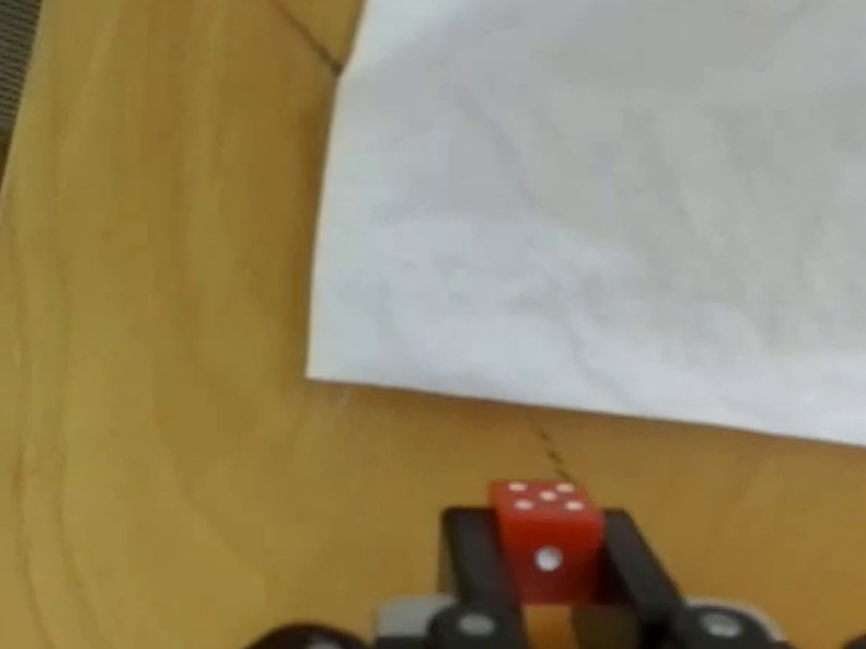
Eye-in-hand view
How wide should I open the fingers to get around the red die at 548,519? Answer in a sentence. The width across the red die at 548,519 works out to 0.015 meters.
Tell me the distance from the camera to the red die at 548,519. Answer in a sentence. The camera's distance to the red die at 548,519 comes out to 0.157 meters.
